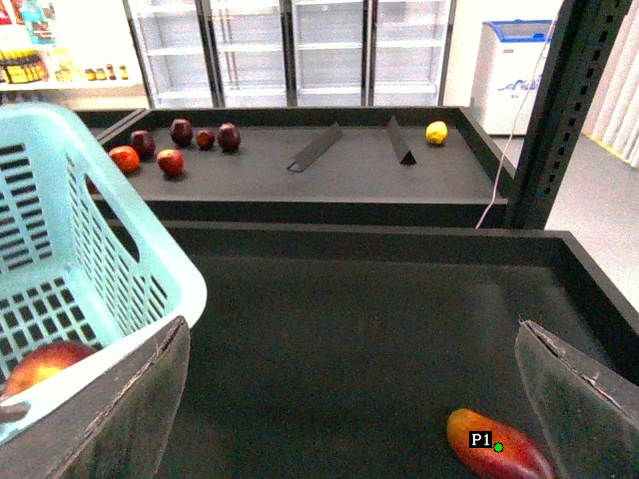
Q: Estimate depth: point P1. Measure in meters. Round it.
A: roughly 0.43 m
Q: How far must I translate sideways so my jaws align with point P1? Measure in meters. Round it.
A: right by 0.19 m
